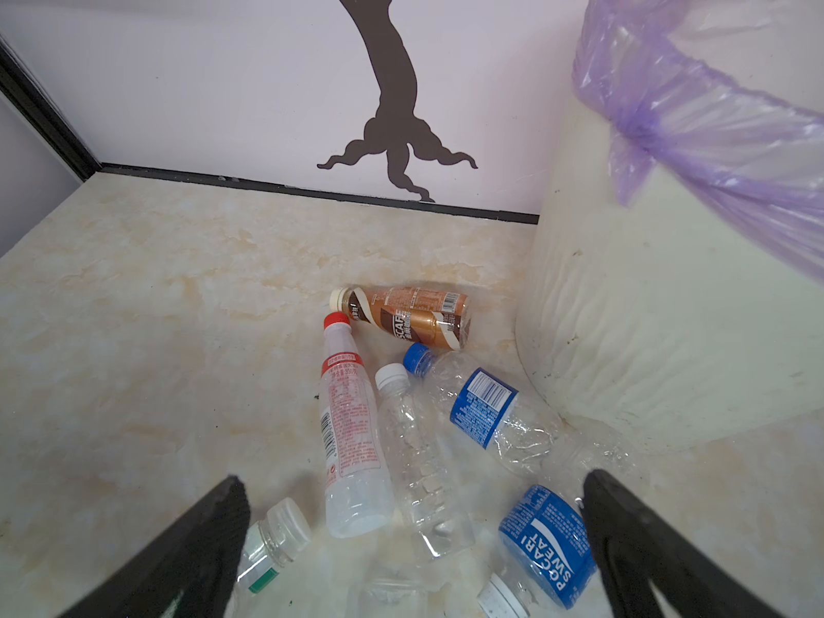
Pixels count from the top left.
Side of the red label @ (347, 357) with respect to the end effector: left or right? -> left
What's the forward offset of the brown bottle from the fingertips along the tool axis? (in metres) -> 0.251 m
Compute the lateral displacement of the brown bottle from the center of the fingertips. (in metres) -> right: 0.010 m
